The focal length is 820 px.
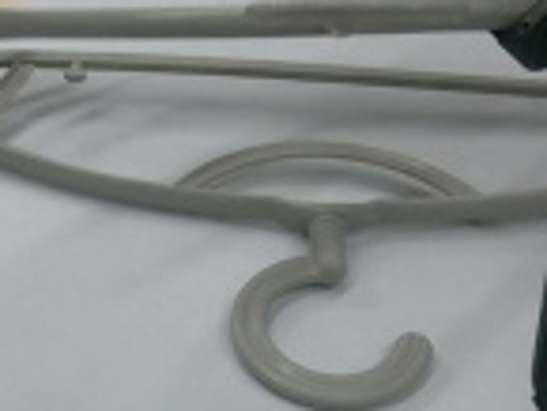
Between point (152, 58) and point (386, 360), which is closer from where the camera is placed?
point (386, 360)

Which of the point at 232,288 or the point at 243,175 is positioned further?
the point at 243,175

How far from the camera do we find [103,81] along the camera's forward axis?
1.364ft

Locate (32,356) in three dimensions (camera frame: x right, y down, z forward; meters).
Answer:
(-0.079, 0.049, 0.259)

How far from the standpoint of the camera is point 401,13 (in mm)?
331

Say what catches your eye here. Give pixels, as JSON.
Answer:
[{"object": "top hanger", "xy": [209, 20]}]

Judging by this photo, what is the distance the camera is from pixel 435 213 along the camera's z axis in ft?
1.07

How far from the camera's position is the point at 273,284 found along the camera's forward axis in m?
0.29

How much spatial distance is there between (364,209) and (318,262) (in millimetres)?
38

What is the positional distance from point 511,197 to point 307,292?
0.09m

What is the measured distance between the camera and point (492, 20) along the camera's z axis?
1.053ft

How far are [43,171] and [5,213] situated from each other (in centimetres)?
2.5

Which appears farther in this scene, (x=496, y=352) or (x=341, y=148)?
(x=341, y=148)

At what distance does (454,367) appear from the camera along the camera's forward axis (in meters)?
0.27

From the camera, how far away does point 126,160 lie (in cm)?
35.7

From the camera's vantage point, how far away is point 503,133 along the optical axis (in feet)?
1.29

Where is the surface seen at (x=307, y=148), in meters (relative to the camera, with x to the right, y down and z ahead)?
(0.013, -0.024, 0.353)
